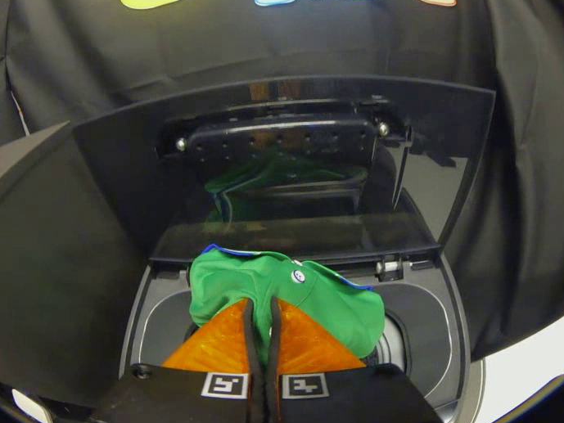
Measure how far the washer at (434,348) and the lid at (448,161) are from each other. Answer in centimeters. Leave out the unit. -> 21
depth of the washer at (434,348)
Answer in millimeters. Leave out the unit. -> 202
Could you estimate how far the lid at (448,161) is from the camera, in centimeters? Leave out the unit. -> 19
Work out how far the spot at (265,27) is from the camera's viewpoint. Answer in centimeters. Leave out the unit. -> 54
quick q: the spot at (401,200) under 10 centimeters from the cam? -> nope
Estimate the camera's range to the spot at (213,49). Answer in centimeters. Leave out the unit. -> 58
